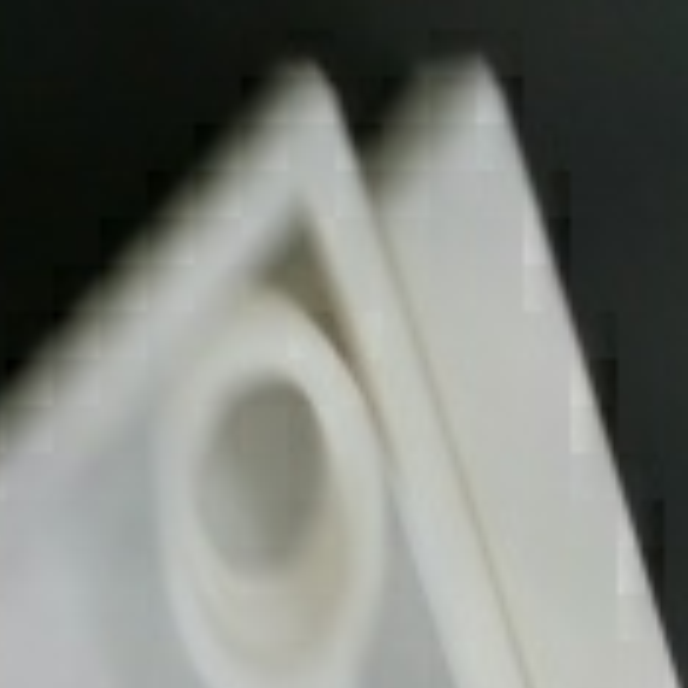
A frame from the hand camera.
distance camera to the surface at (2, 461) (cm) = 12.3
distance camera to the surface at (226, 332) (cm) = 13.1
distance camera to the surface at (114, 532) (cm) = 15.3
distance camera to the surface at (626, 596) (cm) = 14.7
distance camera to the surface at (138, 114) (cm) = 15.2
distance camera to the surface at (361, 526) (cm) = 13.7
